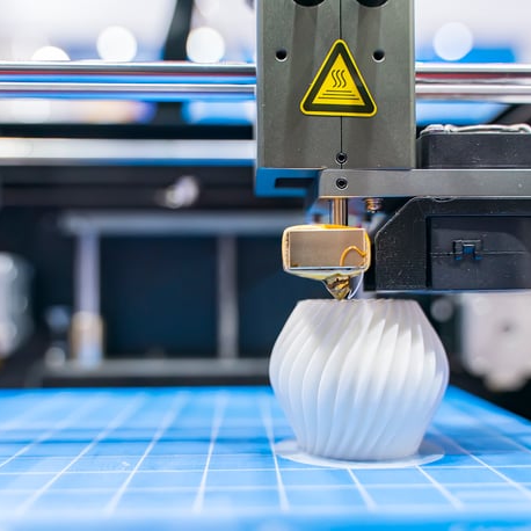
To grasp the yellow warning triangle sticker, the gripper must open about 2.1 centimeters.
